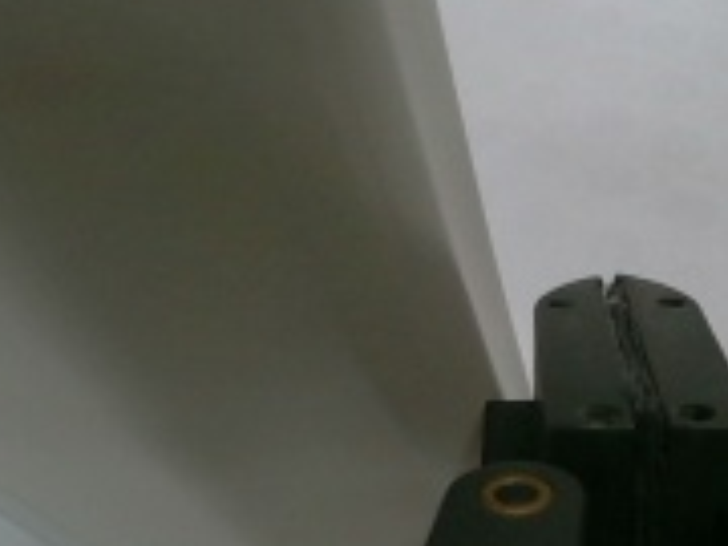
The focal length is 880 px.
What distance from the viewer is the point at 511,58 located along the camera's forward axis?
21.4 centimetres

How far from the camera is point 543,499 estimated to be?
0.227ft

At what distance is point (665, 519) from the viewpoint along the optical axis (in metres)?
0.07

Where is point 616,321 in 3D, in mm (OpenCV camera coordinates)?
(31, 6, 106)

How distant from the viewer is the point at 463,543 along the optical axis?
2.55 inches

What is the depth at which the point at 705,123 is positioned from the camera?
188 mm

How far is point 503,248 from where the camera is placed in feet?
0.60

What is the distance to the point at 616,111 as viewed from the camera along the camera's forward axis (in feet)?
0.64

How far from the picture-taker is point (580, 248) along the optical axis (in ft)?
0.58

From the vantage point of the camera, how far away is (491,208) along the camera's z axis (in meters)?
0.19

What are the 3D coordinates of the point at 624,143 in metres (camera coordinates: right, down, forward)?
(0.058, -0.029, 0.190)
